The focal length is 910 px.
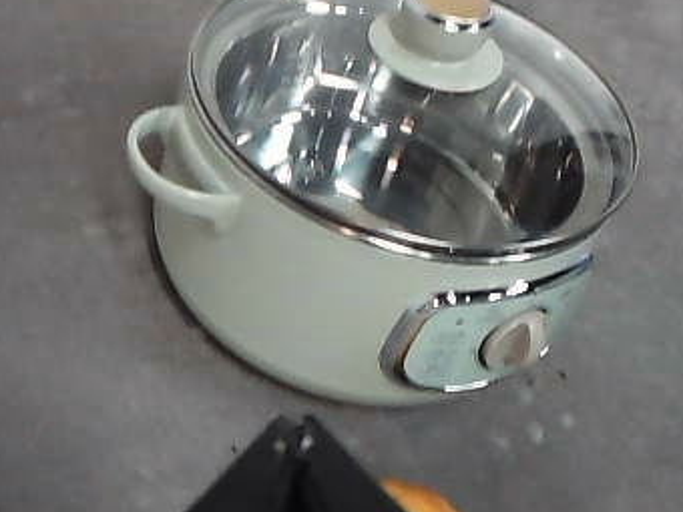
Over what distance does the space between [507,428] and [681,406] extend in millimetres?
124

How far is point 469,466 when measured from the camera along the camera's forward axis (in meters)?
0.500

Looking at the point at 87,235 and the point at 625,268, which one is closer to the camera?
the point at 87,235

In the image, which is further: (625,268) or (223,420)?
(625,268)

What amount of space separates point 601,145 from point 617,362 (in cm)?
15.1

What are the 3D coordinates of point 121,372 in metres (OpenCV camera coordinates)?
(-0.118, 0.063, 0.484)

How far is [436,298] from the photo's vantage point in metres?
0.418

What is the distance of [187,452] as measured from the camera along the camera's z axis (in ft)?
1.511

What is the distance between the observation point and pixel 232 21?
1.610 feet

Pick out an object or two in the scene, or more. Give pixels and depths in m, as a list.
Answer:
- pot (320, 292): 0.425 m

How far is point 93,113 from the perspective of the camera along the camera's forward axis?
24.70 inches

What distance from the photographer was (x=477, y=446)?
1.674 ft

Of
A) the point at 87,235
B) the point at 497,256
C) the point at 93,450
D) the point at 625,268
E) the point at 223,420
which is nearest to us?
the point at 497,256

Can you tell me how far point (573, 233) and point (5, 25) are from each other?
1.513 feet

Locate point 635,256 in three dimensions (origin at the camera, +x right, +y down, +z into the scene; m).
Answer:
(0.210, 0.000, 0.666)

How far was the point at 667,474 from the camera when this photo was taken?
0.533 metres

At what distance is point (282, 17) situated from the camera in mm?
514

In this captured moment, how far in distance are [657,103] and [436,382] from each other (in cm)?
48.1
